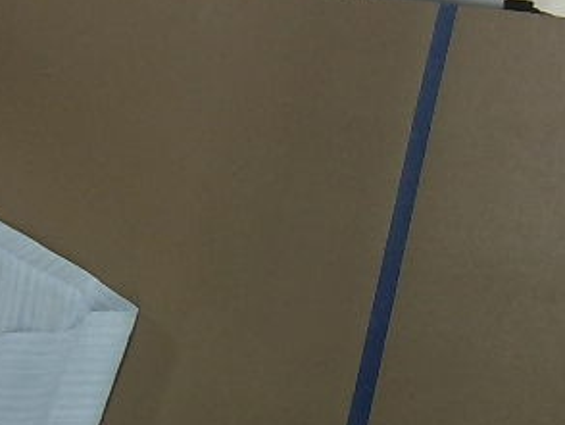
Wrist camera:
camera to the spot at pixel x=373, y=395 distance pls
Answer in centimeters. 42.5 cm
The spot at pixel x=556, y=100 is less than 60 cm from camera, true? yep
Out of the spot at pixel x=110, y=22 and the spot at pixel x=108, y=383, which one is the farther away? the spot at pixel x=110, y=22
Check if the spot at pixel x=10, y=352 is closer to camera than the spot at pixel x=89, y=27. yep
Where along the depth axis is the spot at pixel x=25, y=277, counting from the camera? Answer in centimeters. 47.5 cm
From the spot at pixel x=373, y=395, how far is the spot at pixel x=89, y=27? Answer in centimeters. 27.2 cm
